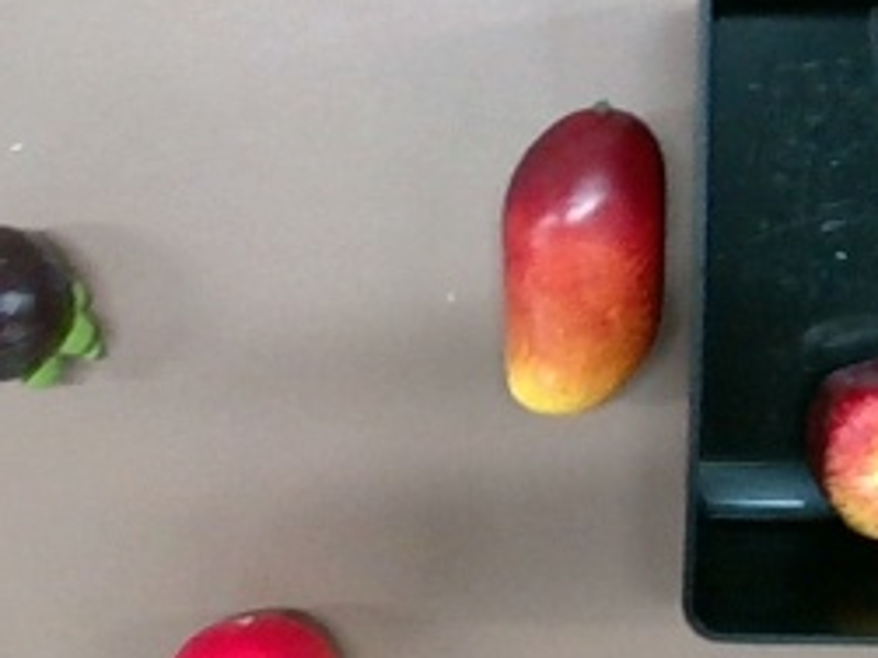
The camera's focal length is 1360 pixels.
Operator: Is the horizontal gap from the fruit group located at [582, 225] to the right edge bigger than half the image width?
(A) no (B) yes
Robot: A
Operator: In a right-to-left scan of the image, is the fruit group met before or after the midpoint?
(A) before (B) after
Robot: A
